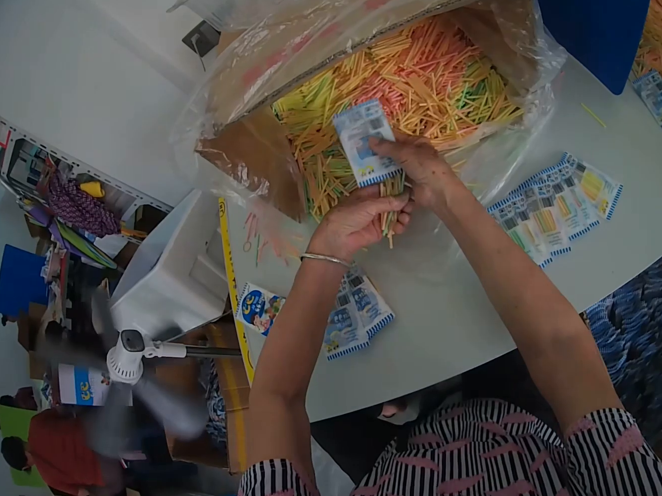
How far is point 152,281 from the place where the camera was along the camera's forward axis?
0.717 m

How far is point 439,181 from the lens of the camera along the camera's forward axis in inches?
11.96

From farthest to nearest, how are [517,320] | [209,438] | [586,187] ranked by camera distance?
[209,438] > [586,187] > [517,320]

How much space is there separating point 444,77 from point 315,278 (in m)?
0.359

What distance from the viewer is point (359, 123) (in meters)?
0.367

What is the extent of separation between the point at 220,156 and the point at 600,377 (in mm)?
452

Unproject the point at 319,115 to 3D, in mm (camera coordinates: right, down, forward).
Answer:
(-25, -232, 508)

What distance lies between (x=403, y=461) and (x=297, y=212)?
0.394m

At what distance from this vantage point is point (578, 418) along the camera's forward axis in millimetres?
153

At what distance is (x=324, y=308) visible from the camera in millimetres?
358

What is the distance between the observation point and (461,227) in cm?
29.6

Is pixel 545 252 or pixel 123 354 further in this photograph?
pixel 123 354

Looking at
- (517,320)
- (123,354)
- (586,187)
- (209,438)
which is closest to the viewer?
(517,320)

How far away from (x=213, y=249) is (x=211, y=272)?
87mm

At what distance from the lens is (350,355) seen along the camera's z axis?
391mm

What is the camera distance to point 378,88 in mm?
445

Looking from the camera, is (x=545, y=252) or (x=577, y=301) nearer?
(x=545, y=252)

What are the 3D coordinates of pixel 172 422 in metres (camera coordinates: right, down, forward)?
(-0.361, 0.373, 0.530)

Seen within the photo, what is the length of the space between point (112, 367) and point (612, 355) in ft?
3.215

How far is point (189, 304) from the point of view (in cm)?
73.7

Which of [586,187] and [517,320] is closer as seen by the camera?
[517,320]

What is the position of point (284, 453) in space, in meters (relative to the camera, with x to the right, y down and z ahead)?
(-0.050, 0.189, 0.238)

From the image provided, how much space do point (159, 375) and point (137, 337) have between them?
66.9cm
